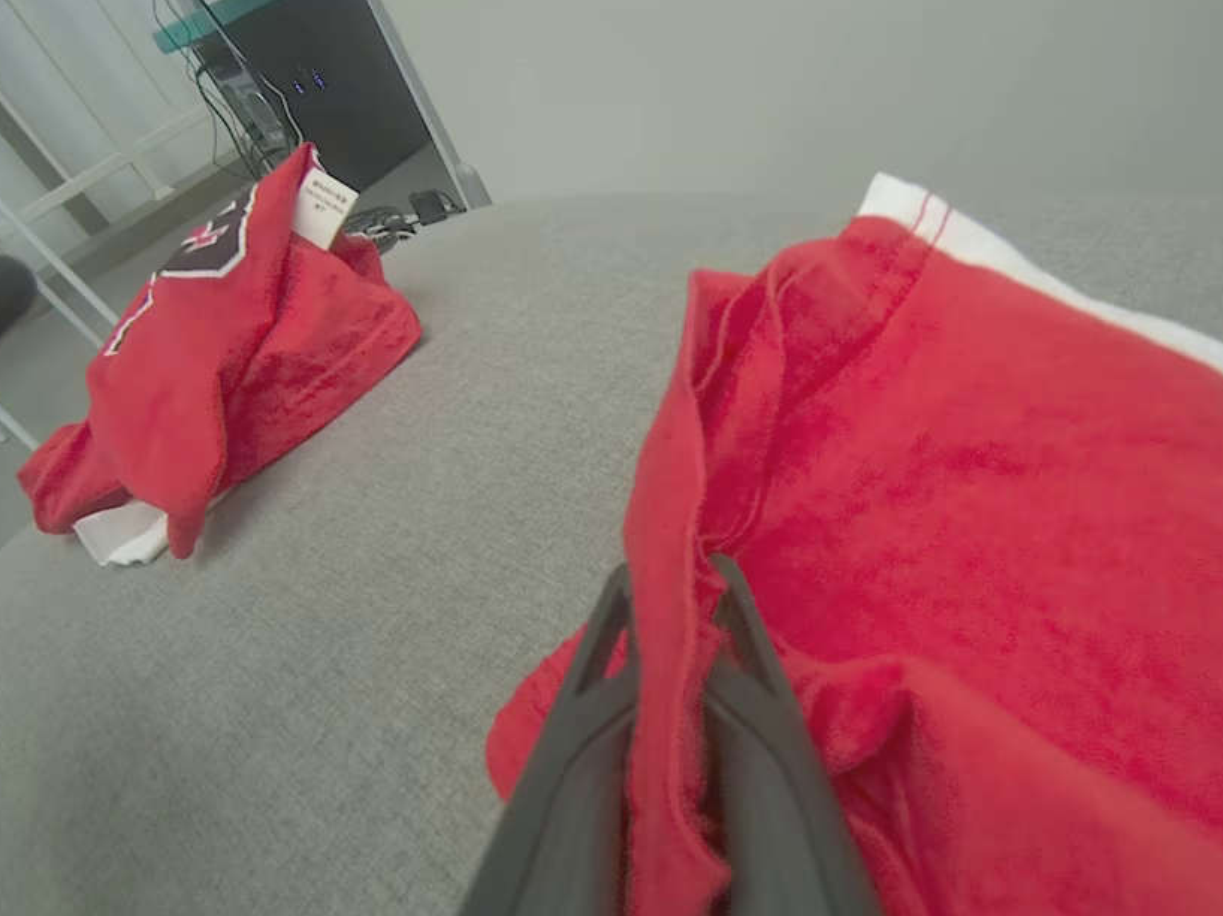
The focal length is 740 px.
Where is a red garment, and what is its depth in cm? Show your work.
Location: (271, 326)
Endpoints: (42, 529), (361, 238)
Size in pixels = sqrt((361 - 42)**2 + (529 - 238)**2) = 432 px
Actual size ~ 20.3 cm
Depth = focal length * actual size / size in pixels = 740 * 20.3 / 432 = 34.8 cm
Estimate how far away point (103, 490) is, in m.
0.323
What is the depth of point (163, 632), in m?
0.269
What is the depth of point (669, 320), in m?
0.300
